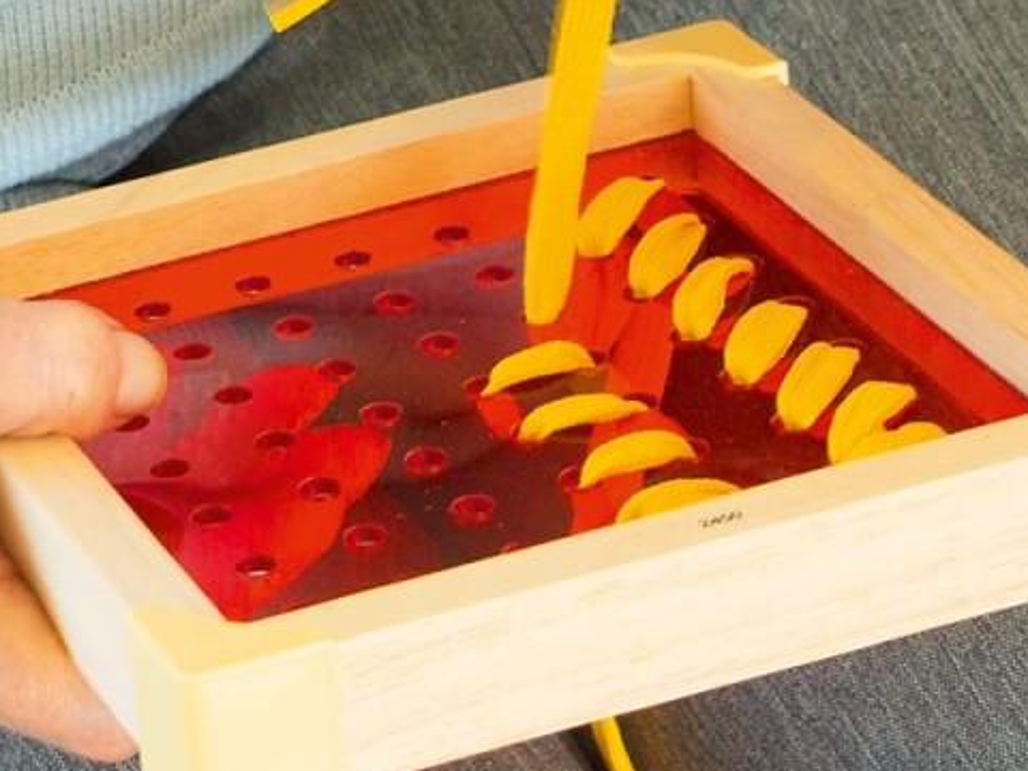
Input: Identify whichever of the wooden tray and the red perforated board lies farther from the camera.
Options: the wooden tray | the red perforated board
Output: the red perforated board
Input: dist the red perforated board located at <412, 350> to the wooden tray located at <587, 592>?
Options: 205 millimeters | 113 millimeters
Output: 113 millimeters
